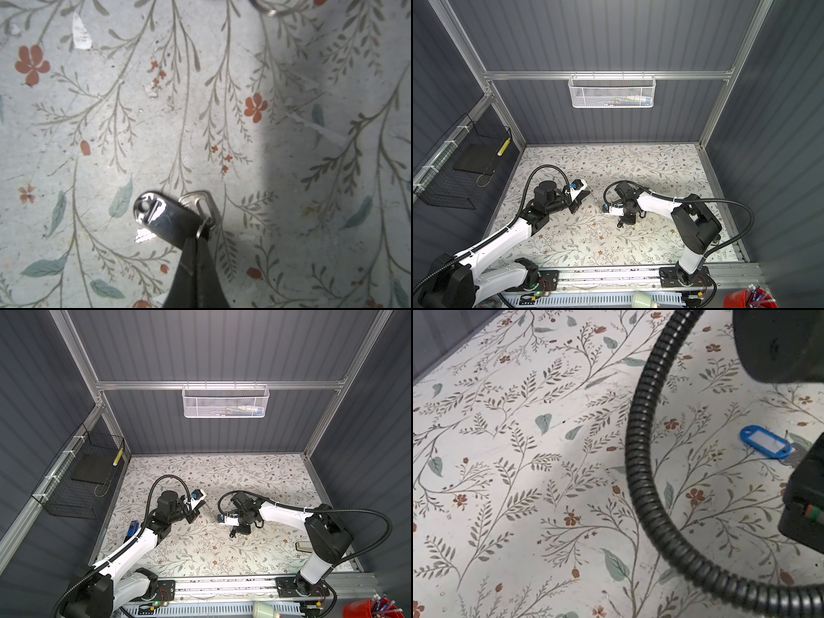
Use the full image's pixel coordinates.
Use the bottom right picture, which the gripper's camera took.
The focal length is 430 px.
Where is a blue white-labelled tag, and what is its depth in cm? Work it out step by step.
Position in the image: (764, 442)
Edge pixels: (741, 430), (789, 454)
Span in pixels = √((789 − 741)² + (454 − 430)²) = 54 px
Actual span ≈ 4.7 cm
Distance from the camera = focal length × actual span / span in pixels = 430 × 4.7 / 54 = 37.4 cm
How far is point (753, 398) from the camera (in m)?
0.423
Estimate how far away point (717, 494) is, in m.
0.357
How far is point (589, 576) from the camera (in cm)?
32.9
